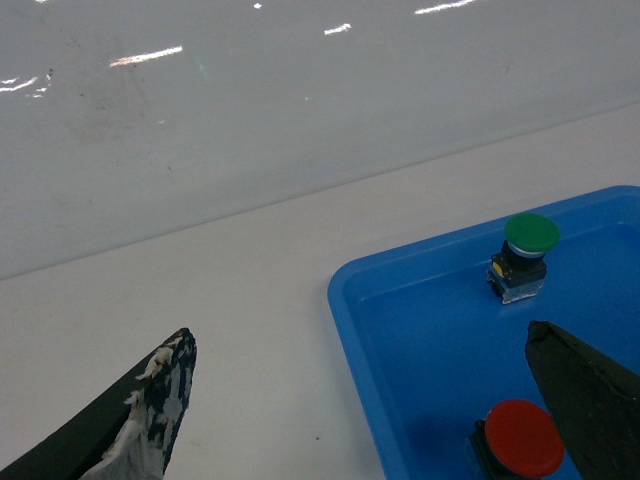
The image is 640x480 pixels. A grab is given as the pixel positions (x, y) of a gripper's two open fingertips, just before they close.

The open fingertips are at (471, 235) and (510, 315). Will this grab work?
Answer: No

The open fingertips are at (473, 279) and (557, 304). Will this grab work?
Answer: No

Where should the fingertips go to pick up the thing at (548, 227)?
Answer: [[485, 246], [565, 267]]

